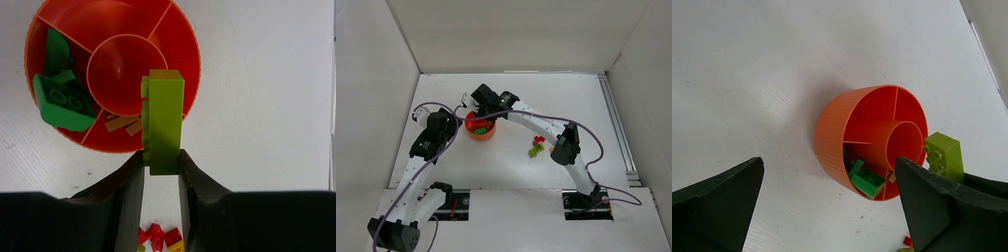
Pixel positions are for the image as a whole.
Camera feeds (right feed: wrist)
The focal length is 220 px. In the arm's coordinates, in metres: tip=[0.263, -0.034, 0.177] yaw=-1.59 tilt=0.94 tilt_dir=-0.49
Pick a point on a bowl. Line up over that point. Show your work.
Bowl: at (832, 135)
Going straight down, the gripper lands at: (765, 141)
Gap right in the picture ≈ 0.061 m
Gap up in the picture ≈ 0.010 m
Picture right, in the arm's axes = (cos(yaw), sin(yaw)) = (cos(-1.59), sin(-1.59)) = (-0.019, -1.000)
Picture up, in the arm's axes = (-sin(yaw), cos(yaw)) = (1.000, -0.019)
Move = gap right · picture right + gap up · picture up = 0.061 · (-0.019, -1.000) + 0.010 · (1.000, -0.019) = (0.009, -0.061) m
Target = tip + move = (0.263, -0.034) + (0.009, -0.061) = (0.272, -0.095) m
Distance to move = √(0.009² + (-0.061)²) = 0.062 m
Lined up before moving (within 0.02 m)? 0.062 ≥ 0.02, so no
